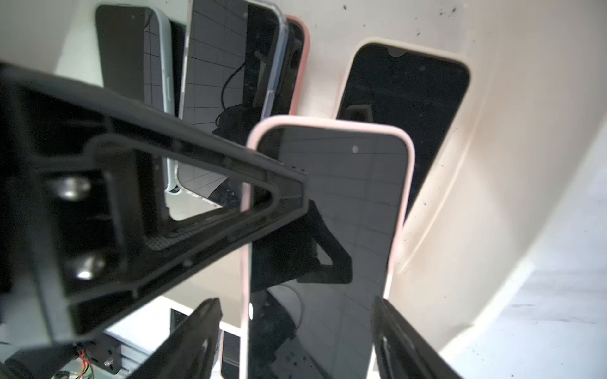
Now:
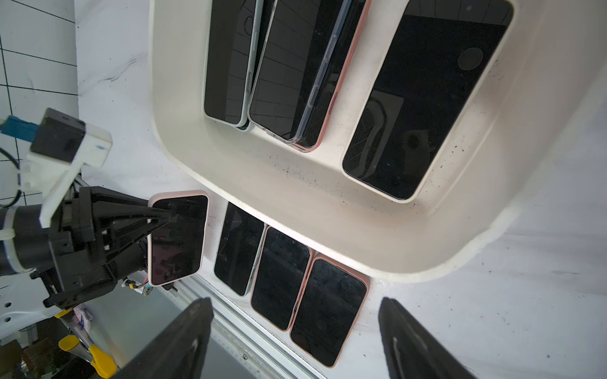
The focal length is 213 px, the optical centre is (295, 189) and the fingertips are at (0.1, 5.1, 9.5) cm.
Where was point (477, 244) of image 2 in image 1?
[465, 343]
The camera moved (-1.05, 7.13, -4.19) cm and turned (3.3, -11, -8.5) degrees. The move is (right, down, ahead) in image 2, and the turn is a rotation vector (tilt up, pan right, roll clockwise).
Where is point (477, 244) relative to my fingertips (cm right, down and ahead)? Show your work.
Same point in image 1: (465, 343)
Lens distortion: small
With the camera's turn undone = (465, 343) rotated by (-3.3, 11, 8.5) degrees = (523, 430)
Shift in y = 430 − 244 = 186 px
Pixels from centre = 430 − 189 = 241 px
Depth = (focal length × move down − pixels from centre × move ahead) / shift = (213 × 7.13 − 241 × (-4.19)) / 186 = (1518.69 − (-1009.79)) / 186 = 2528.48 / 186 = 13.6 cm
Right of the camera ≈ 11.7 cm
Down from the camera ≈ 3.3 cm
Offset = (right, down, depth) − fingertips = (11.7, 3.3, 13.6) − (0.1, 5.1, 9.5) = (11.6, -1.8, 4.1) cm
Would the fingertips close on that exact spot? no
